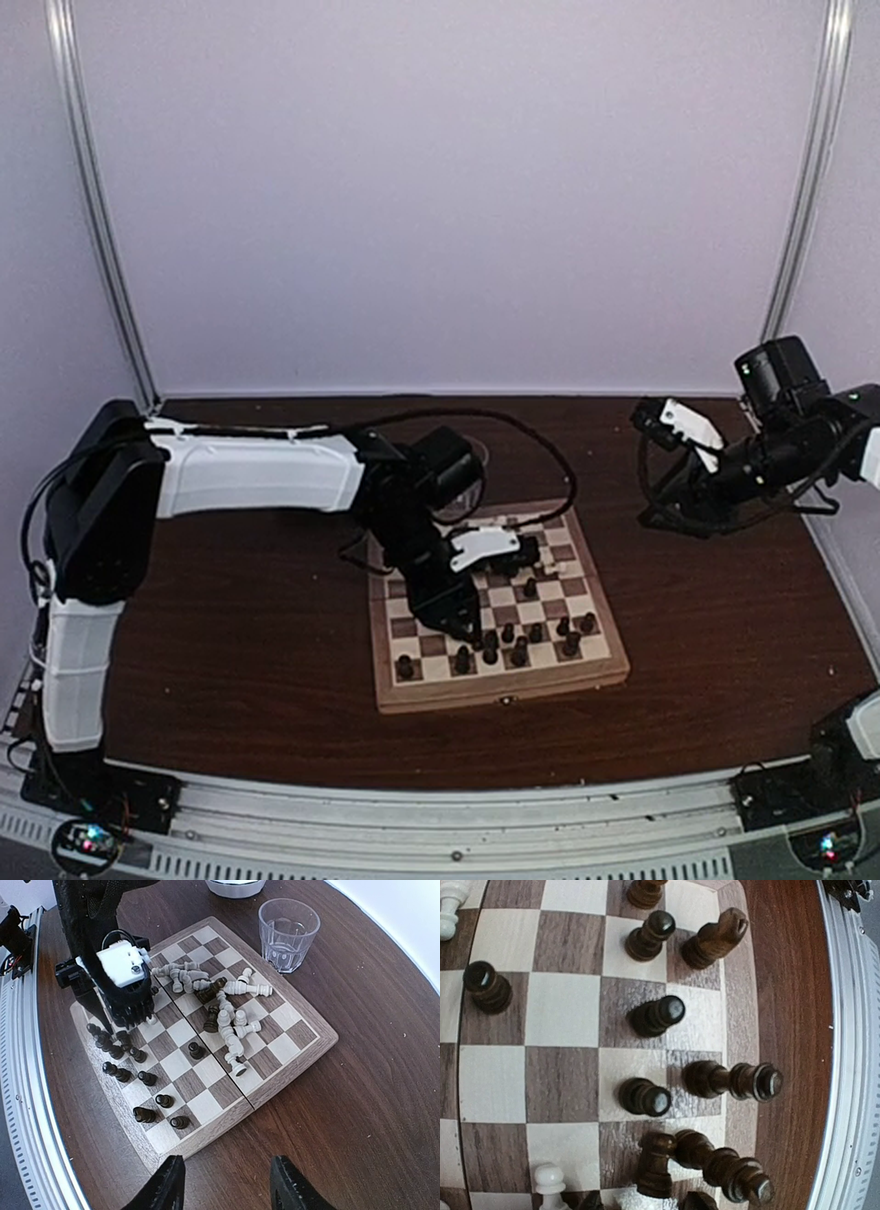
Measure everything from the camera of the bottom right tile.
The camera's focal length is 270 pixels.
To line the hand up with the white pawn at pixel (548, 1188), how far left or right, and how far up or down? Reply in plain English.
The planar move that aligns the end effector with the white pawn at pixel (548, 1188) is 0.037 m left and 0.006 m up.
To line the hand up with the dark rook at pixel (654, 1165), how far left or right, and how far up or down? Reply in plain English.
The planar move that aligns the end effector with the dark rook at pixel (654, 1165) is 0.004 m right and 0.005 m up.
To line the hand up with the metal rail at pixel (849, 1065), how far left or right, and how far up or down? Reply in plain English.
The planar move that aligns the end effector with the metal rail at pixel (849, 1065) is 0.193 m right and 0.003 m up.
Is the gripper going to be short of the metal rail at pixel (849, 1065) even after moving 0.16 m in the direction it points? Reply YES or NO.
NO
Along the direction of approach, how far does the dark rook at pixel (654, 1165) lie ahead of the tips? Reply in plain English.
Counting only the direction the gripper points, the dark rook at pixel (654, 1165) is ahead of the jaw tips by 0.016 m.
